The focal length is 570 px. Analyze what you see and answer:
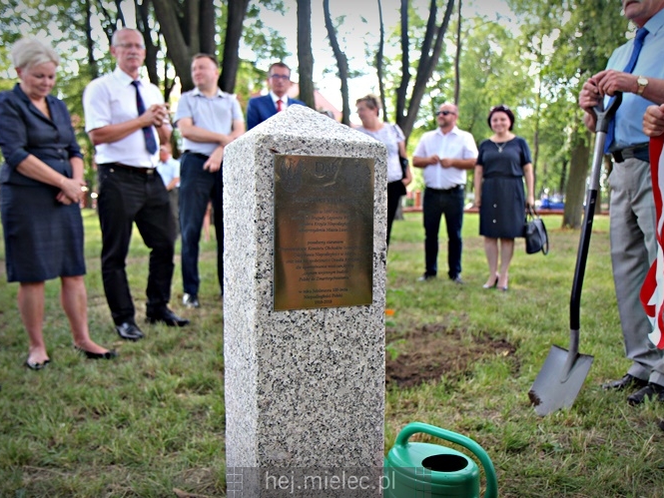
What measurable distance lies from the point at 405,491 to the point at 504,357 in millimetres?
2221

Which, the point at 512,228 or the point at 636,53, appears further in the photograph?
the point at 512,228

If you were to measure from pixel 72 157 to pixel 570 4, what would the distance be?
7.12 metres

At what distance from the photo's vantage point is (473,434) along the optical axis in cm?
270

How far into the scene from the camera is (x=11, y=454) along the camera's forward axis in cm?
255

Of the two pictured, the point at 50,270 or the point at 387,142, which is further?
the point at 387,142

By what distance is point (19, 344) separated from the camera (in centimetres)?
440

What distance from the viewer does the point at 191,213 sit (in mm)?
5152

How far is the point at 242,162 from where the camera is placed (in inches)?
73.7

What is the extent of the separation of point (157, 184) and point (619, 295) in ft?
11.2

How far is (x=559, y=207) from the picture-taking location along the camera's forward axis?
39.2m

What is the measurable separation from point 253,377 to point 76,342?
2745 mm

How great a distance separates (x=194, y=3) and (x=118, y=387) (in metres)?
4.86

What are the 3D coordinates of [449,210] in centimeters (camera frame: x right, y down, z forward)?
(142, -47, 685)

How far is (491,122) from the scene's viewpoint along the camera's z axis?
20.5 feet

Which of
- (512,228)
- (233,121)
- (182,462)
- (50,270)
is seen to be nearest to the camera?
(182,462)

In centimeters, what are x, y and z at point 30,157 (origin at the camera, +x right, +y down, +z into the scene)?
(-190, -58, 357)

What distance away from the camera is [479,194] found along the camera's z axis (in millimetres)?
6612

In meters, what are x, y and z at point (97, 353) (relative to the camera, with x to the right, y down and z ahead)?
(-1.65, 0.74, 3.98)

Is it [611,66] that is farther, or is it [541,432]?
[611,66]

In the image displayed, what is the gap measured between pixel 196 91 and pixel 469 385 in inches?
141

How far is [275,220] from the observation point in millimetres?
1786

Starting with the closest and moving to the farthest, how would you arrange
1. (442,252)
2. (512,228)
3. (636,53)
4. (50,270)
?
(636,53), (50,270), (512,228), (442,252)
